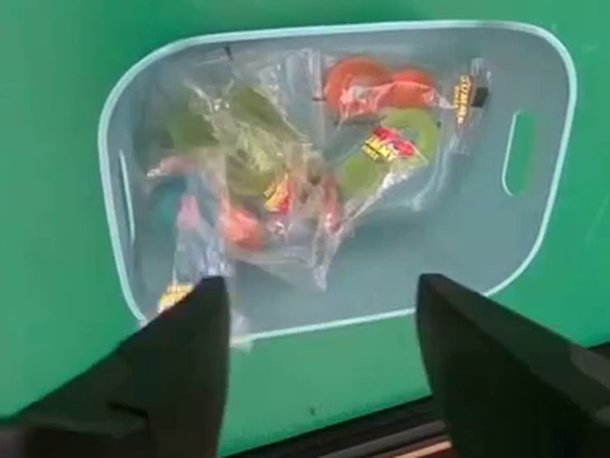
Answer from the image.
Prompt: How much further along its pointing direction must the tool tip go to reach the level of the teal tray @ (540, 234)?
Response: Approx. 0.095 m

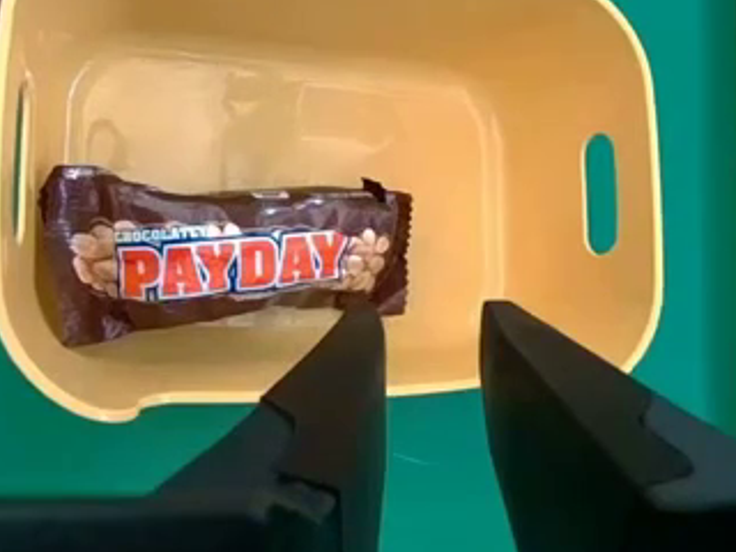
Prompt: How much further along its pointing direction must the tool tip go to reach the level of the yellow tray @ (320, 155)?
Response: Approx. 0.117 m

